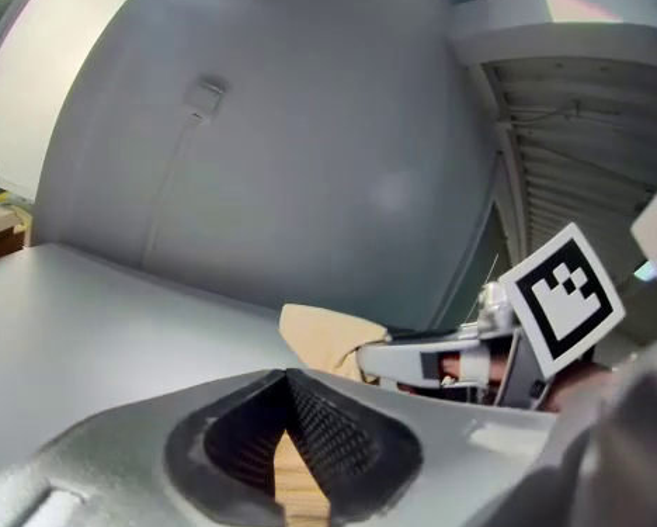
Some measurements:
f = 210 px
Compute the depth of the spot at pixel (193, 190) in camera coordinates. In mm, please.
496 millimeters
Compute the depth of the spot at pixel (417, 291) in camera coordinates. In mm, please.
1378 millimeters
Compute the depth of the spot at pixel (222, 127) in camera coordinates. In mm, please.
486 millimeters
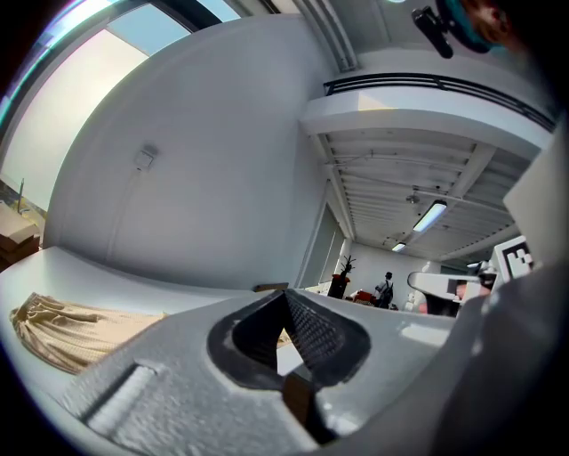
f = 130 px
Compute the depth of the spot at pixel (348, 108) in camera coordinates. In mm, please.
911 millimeters
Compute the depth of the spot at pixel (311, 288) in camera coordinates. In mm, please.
3094 millimeters
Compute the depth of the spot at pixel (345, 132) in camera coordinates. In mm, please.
1353 millimeters
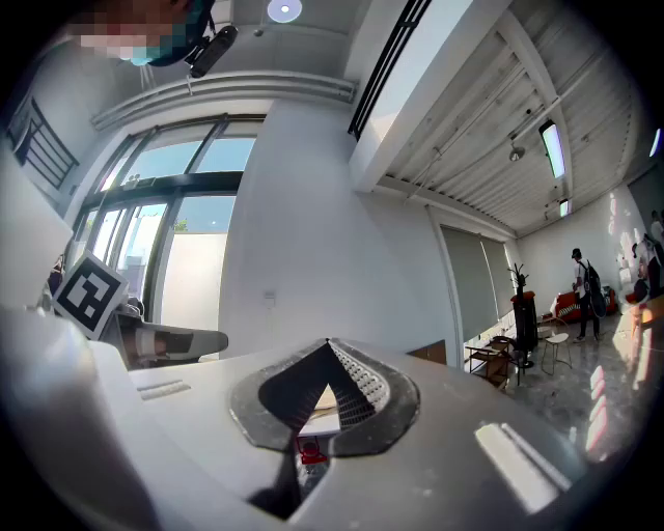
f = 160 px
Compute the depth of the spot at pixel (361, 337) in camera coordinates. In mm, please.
1167 millimeters
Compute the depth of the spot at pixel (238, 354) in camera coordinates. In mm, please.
903 millimeters
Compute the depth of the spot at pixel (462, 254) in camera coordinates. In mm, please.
2157 millimeters
